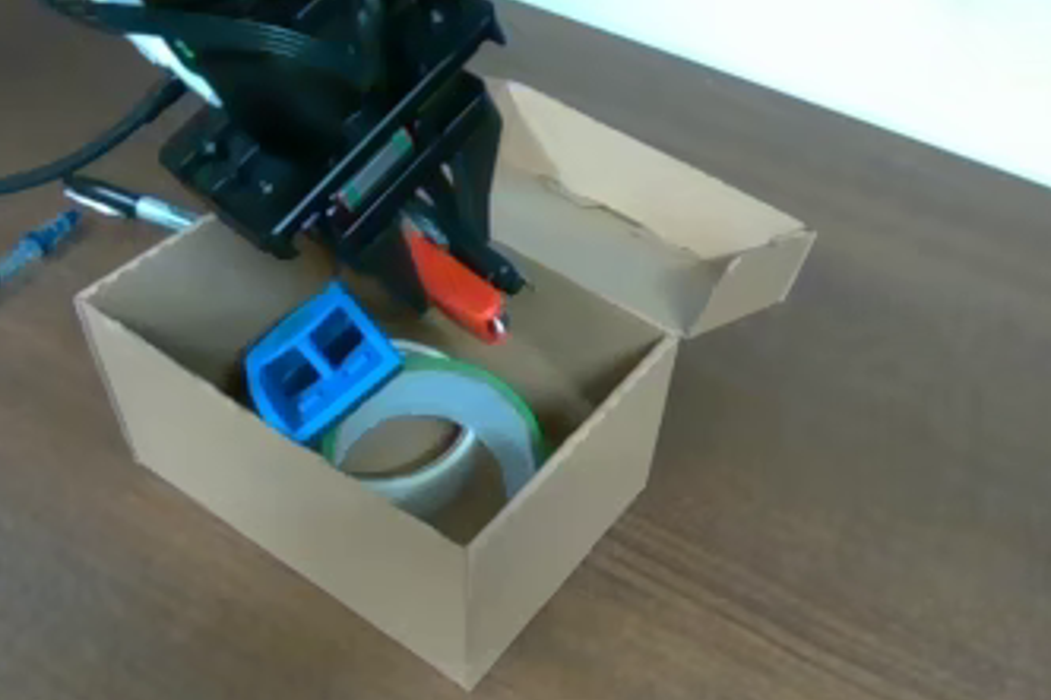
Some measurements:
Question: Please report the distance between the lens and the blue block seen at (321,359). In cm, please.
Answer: 39.8

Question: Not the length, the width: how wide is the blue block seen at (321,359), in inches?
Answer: 2.1

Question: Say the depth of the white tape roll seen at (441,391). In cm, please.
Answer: 42.0

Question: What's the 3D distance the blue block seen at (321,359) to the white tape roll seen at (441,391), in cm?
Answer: 5.0

